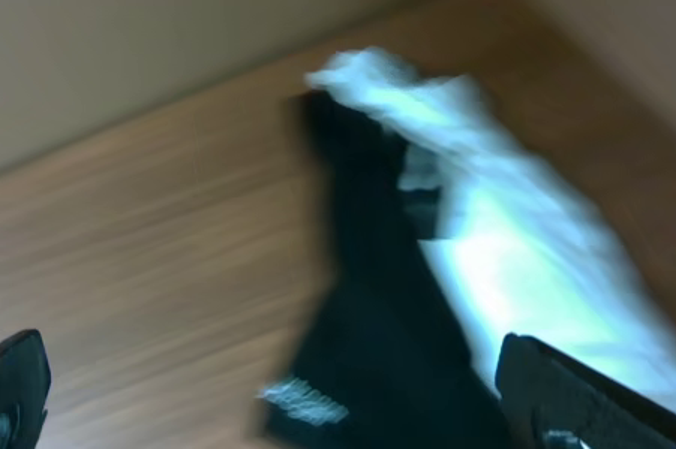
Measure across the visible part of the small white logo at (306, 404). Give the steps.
Real size ≈ 4.7 cm
Opposite edges: (274, 384), (336, 423)
Size in pixels = √((336 − 274)² + (423 − 384)²) = 73 px
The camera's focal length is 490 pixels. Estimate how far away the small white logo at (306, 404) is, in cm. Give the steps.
Distance = focal length × real size ÷ size in pixels = 490 × 4.7 ÷ 73 = 31.5 cm
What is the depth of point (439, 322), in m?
0.312
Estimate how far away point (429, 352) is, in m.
0.309
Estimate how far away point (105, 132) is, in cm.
46.8
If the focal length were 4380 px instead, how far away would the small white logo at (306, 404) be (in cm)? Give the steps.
Distance = focal length × real size ÷ size in pixels = 4380 × 4.7 ÷ 73 = 282.0 cm
